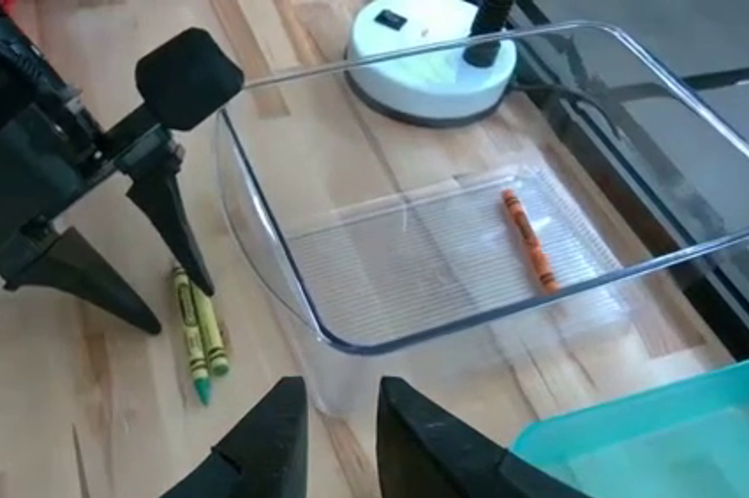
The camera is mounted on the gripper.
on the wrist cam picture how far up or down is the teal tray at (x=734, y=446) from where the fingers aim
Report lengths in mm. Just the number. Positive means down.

112

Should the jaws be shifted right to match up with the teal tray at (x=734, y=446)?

yes

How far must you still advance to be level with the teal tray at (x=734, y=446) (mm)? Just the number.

155

